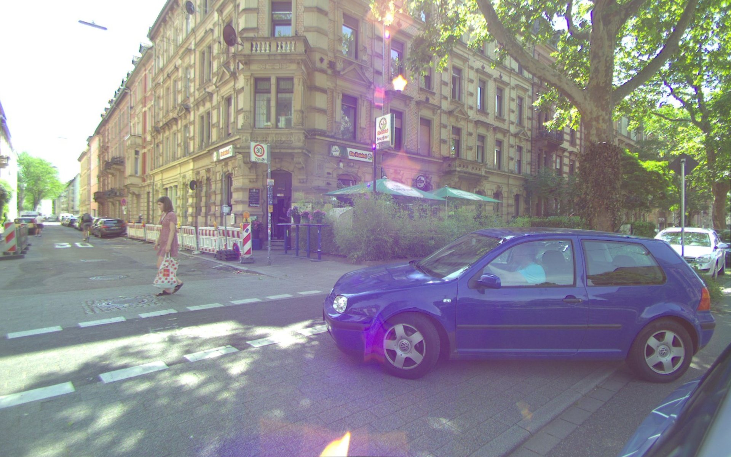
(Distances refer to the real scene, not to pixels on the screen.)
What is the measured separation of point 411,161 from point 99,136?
6075 centimetres

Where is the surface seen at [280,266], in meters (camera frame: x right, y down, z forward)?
(-2.40, 1.22, 11.34)

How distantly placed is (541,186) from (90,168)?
79.4 meters

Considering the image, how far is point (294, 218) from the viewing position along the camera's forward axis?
14.0 metres

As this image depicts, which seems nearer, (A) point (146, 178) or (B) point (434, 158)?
(B) point (434, 158)

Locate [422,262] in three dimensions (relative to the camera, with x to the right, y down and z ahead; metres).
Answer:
(0.74, 0.45, 4.51)

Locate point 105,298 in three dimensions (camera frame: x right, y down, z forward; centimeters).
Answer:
(-448, 125, 663)

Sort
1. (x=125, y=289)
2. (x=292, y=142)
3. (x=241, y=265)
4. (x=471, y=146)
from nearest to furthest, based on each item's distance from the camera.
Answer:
(x=125, y=289) < (x=241, y=265) < (x=292, y=142) < (x=471, y=146)

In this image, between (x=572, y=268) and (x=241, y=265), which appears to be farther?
(x=241, y=265)

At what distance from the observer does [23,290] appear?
24.8 feet

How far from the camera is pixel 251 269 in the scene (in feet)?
35.7

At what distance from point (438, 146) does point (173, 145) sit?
19.2 m

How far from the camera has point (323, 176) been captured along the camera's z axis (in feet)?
57.4

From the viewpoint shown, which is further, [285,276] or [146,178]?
[146,178]

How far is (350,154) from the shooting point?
1839 cm

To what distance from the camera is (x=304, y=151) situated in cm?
1600

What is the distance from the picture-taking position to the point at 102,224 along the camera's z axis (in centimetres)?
2901

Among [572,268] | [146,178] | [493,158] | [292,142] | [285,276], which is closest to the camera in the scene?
[572,268]

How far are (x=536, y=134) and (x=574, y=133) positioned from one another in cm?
921

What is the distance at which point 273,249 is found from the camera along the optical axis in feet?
55.3

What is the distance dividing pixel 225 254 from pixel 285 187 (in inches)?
215

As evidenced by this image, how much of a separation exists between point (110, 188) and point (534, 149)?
5341 cm

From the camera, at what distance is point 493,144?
2732 cm
